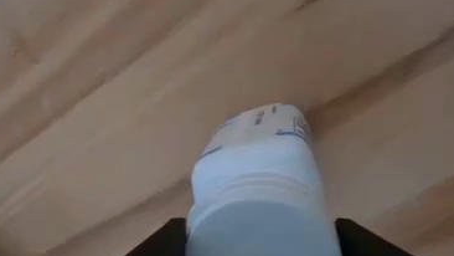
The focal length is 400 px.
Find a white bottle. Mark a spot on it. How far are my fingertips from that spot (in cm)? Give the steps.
Where the fingertips would meet: pixel (264, 243), depth ≈ 11.0 cm
White bottle: pixel (264, 244), depth ≈ 8.9 cm
Forward = object depth − fingertip depth = 8.9 − 11.0 = -2.1 cm
Right of the fingertips ≈ -0.2 cm
Down from the fingertips ≈ -0.3 cm
Straight-line distance = √(forward² + right² + down²) = √((-2.1)² + (-0.2)² + (-0.3)²) = 2.1 cm
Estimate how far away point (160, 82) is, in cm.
16.7
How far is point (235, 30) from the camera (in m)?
0.156
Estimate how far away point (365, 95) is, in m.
0.158
